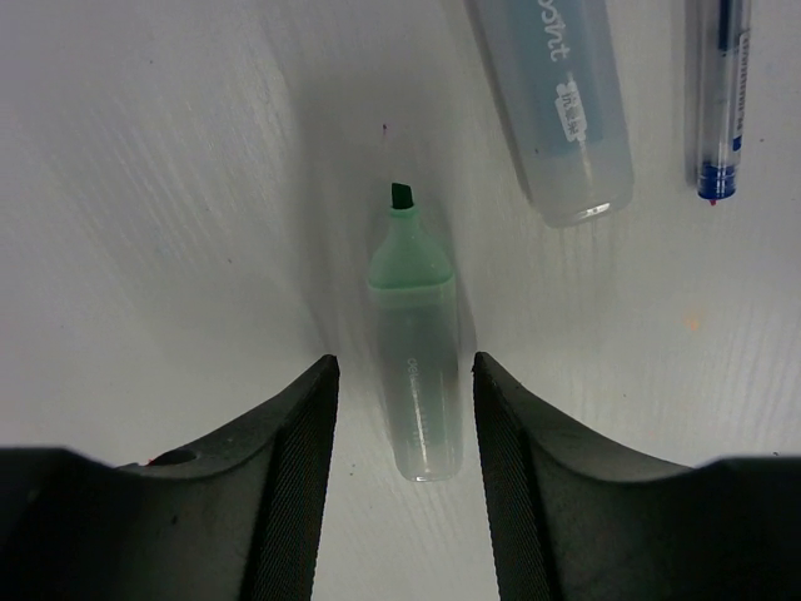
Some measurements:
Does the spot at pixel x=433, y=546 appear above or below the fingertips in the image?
below
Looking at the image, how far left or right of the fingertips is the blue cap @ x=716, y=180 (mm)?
right 77 mm
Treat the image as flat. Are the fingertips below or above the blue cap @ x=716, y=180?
below
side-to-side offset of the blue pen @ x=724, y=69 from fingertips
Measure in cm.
right 7.3 cm
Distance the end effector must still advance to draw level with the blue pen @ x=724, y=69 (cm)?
2.8 cm
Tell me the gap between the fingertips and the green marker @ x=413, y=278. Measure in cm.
3.3 cm
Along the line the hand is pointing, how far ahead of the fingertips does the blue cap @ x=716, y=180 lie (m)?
0.017 m
